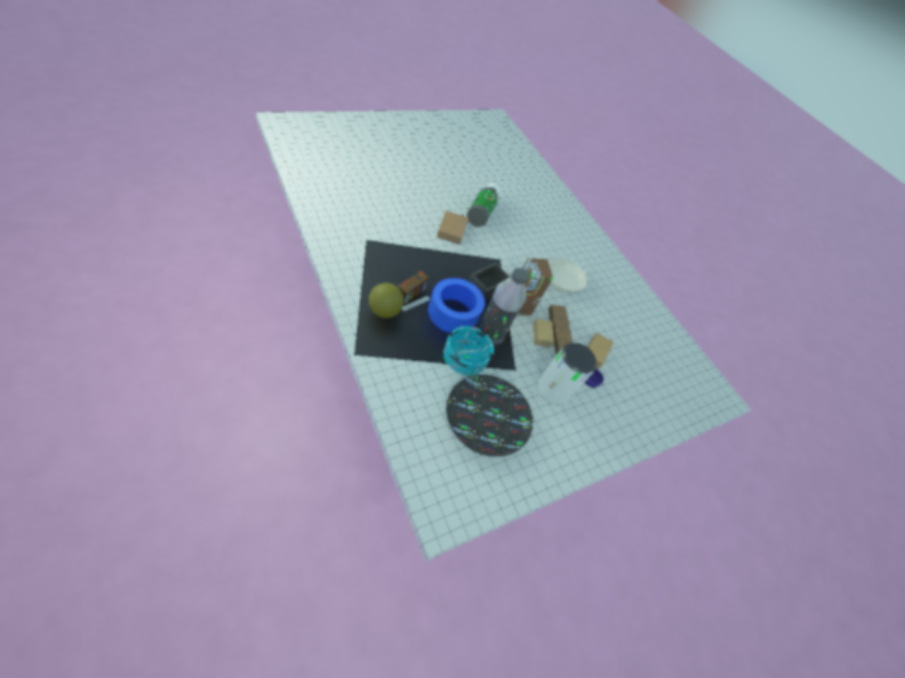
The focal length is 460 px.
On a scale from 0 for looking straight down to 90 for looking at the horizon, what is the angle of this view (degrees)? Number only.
38
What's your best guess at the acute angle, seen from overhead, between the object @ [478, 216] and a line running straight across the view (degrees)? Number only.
70
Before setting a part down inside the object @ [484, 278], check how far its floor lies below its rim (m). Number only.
0.031
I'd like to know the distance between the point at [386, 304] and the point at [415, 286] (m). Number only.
0.091
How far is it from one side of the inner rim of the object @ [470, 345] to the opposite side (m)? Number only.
0.081
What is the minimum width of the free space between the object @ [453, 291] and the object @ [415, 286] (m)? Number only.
0.029
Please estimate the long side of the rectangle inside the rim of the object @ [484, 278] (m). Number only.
0.069
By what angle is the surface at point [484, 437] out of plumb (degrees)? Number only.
90
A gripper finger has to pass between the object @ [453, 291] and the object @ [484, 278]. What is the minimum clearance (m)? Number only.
0.023
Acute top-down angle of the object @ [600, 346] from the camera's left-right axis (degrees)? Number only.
58
